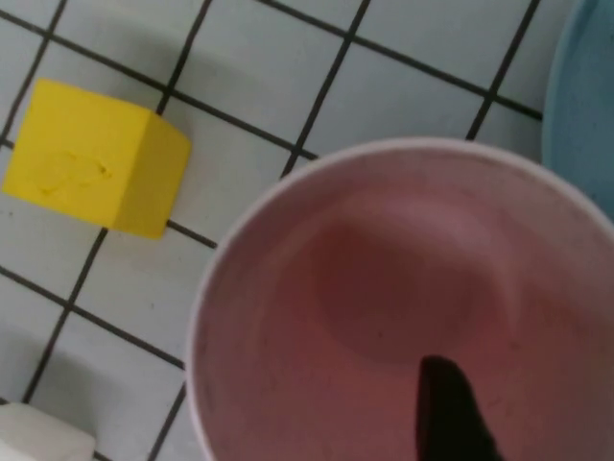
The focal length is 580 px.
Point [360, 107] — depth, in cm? 20.6 cm.
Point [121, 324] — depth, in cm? 21.5 cm.
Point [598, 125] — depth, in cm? 18.6 cm.
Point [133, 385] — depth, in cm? 21.2 cm.
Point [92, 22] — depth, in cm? 22.2 cm.
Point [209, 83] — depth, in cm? 21.5 cm.
